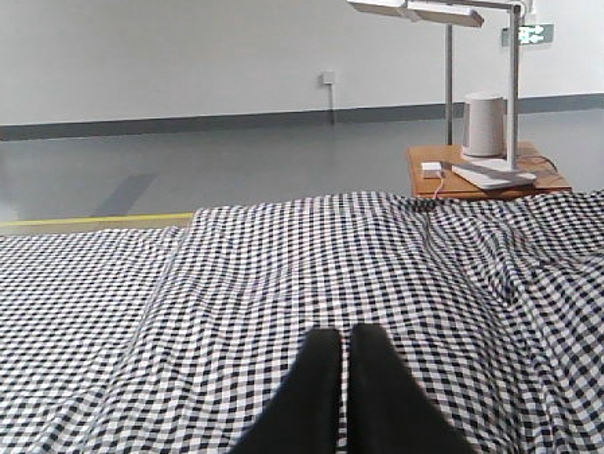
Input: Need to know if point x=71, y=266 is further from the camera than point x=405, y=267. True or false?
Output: true
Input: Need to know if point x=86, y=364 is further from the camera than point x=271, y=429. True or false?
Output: true
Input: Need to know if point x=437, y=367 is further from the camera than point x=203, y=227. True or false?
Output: false
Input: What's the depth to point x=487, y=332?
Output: The camera is 92.5cm from point x=487, y=332.
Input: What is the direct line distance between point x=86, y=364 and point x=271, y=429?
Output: Best guess: 103.0cm.
